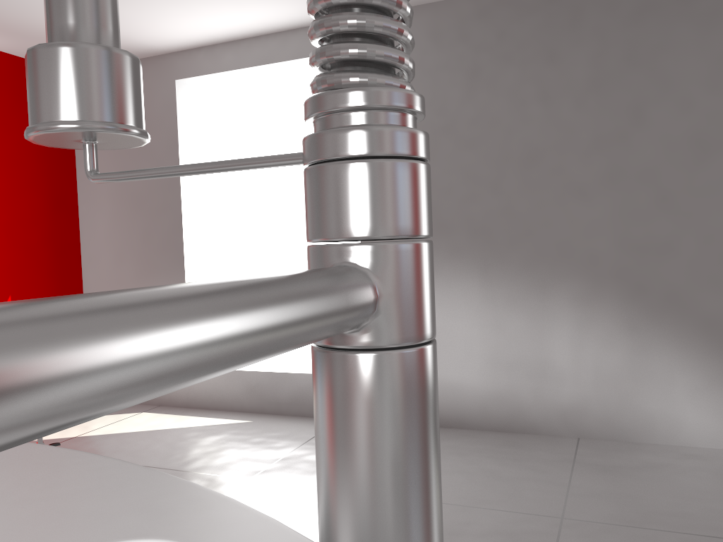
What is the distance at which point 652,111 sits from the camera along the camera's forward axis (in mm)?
3355

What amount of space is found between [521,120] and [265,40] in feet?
5.97

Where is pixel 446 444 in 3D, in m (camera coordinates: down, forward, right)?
(0.99, 3.55, 0.48)

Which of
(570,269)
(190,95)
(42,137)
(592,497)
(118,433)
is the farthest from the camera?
(190,95)

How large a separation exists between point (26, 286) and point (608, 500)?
4.01 metres

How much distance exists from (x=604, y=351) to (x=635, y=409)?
0.36 m

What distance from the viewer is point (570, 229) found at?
3544mm

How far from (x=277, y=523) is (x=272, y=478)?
2.68 meters

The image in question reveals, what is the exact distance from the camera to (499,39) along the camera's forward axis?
3.64 metres

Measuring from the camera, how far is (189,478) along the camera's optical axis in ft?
10.5

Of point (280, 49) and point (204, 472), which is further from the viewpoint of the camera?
point (280, 49)

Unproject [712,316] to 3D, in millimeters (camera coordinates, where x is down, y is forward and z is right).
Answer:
(240, 3296, 1845)

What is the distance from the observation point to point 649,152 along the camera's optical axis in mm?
3370

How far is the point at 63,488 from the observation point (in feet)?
2.36

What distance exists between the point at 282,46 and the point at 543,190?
1.98m

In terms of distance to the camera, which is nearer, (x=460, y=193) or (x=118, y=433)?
(x=460, y=193)

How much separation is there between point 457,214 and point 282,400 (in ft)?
5.76

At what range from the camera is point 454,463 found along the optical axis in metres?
3.25

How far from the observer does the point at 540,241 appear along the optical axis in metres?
3.61

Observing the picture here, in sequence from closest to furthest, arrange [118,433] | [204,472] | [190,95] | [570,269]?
[204,472] < [570,269] < [118,433] < [190,95]

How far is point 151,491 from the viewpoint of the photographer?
27.6 inches

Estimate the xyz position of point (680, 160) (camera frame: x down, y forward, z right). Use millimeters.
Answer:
(-585, 3317, 1689)
